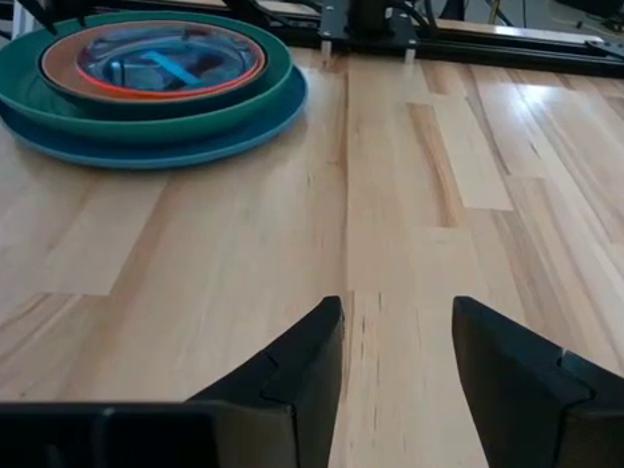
Operator: I'd like the distance from the camera to the large teal plate at pixel x=227, y=114.
(A) 18.3cm
(B) 34.1cm
(C) 9.8cm
(D) 5.2cm
Robot: B
Operator: How much must you move, and which ways, to put your fingers on the blue plate at pixel x=227, y=142?
(A) right by 12.1cm, up by 0.5cm, forward by 25.7cm
(B) left by 12.1cm, up by 0.5cm, forward by 25.7cm
Robot: B
Operator: Relative to the gripper's current aim, how far over and up or down is the large teal plate at pixel x=227, y=114?
(A) right by 11.8cm, up by 2.6cm
(B) right by 11.8cm, down by 2.6cm
(C) left by 11.8cm, down by 2.6cm
(D) left by 11.8cm, up by 2.6cm
Robot: D
